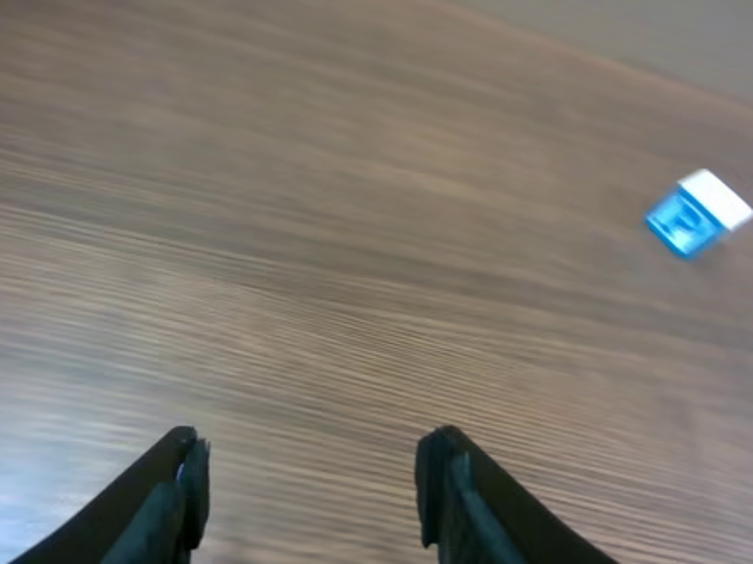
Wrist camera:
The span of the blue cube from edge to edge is 4 cm.
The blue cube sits 28 cm from the camera.
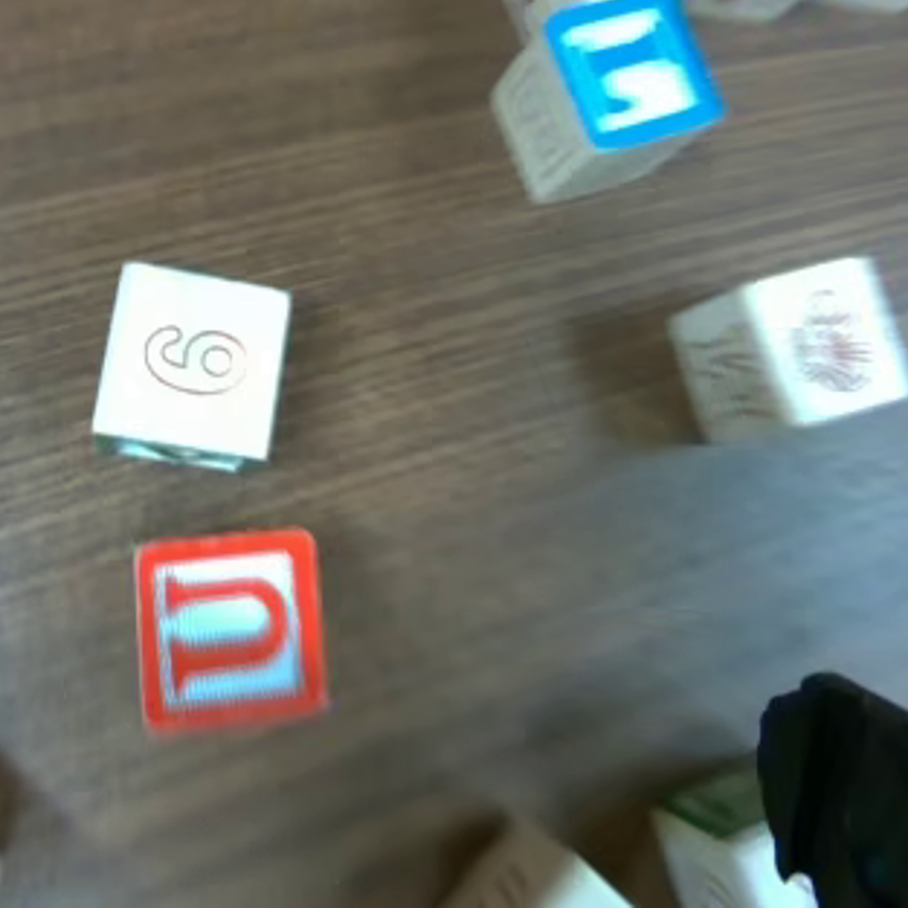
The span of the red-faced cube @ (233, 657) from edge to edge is 3 cm.
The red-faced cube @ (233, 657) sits 15 cm from the camera.
